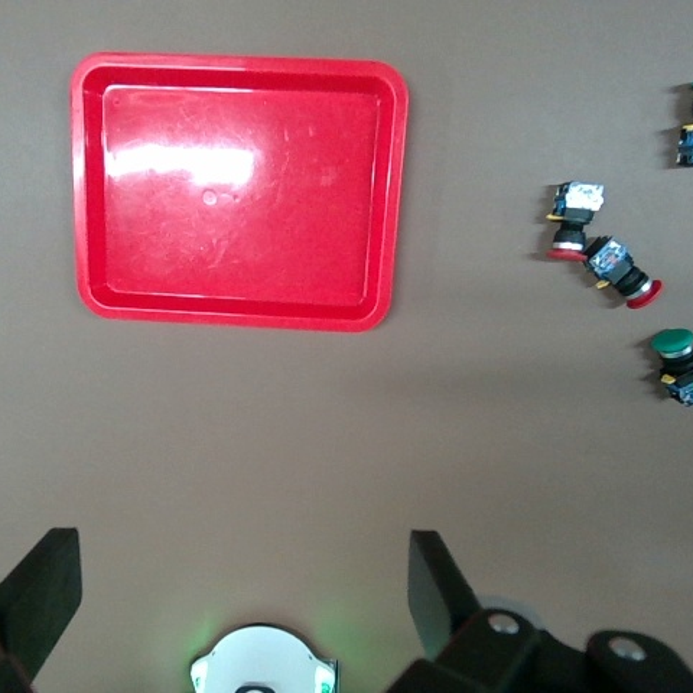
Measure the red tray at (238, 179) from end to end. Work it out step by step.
True size ≈ 33.2 cm
Edge pixels: (74, 182), (398, 198)
Size in the image = √((398 - 74)² + (198 - 182)²) = 324 px
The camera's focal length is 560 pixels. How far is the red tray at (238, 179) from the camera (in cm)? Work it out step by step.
Depth = focal length · true size / size in the image = 560 · 33.2 / 324 = 57.4 cm
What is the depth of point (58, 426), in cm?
67.0
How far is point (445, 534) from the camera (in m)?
0.680
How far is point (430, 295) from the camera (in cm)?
61.1
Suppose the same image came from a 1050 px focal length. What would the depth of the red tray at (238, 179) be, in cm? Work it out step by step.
Depth = focal length · true size / size in the image = 1050 · 33.2 / 324 = 107.6 cm
